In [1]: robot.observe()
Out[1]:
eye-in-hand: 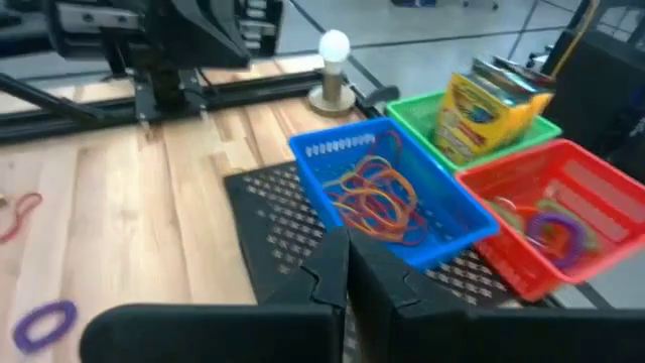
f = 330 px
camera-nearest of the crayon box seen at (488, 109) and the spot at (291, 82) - the crayon box seen at (488, 109)
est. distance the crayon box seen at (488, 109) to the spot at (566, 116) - 228 cm
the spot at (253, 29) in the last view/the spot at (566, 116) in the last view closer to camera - the spot at (253, 29) in the last view
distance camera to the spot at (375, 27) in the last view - 342 cm
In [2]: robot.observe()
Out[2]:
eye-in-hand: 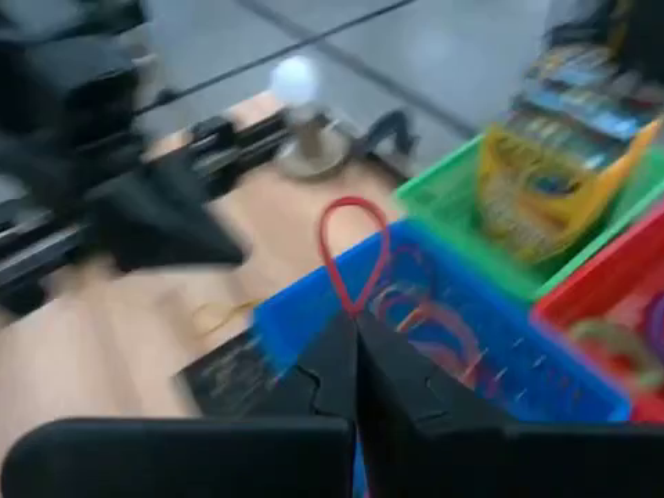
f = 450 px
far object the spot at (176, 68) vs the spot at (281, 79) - the spot at (176, 68)
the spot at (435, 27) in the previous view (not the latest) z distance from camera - 356 cm
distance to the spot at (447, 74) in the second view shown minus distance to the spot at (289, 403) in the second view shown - 230 cm
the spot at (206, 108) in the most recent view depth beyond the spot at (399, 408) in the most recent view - 237 cm
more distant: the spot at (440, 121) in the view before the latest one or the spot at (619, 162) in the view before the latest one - the spot at (619, 162) in the view before the latest one
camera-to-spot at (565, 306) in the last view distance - 24 cm
